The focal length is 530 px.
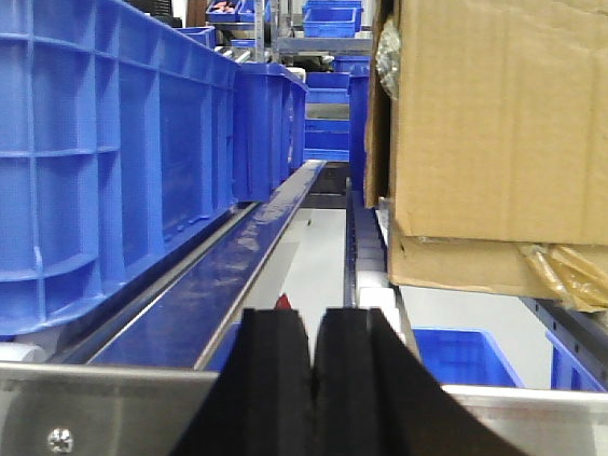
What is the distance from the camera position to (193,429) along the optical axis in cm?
7.7

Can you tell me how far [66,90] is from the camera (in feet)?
0.837

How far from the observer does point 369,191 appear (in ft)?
1.196

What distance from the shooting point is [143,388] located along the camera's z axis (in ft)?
0.632

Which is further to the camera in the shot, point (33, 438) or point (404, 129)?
point (404, 129)

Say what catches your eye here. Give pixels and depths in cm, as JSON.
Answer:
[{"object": "cardboard box", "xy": [516, 113], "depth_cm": 30.0}]

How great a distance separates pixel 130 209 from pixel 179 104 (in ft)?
0.396

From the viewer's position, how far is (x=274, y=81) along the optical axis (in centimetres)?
64.7

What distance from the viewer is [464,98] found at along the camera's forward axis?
11.87 inches

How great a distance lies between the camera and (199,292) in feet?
1.026

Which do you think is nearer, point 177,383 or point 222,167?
point 177,383

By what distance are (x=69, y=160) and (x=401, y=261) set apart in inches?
7.79

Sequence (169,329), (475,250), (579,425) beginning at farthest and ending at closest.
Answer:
(475,250), (169,329), (579,425)

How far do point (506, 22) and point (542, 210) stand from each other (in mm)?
109

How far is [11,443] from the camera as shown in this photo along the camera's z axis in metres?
0.195

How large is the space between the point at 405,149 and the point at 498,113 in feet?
0.180

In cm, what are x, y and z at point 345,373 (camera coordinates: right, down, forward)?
(0.7, 2.4, 9.0)

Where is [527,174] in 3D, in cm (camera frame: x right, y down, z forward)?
(12.9, -3.1, 30.6)
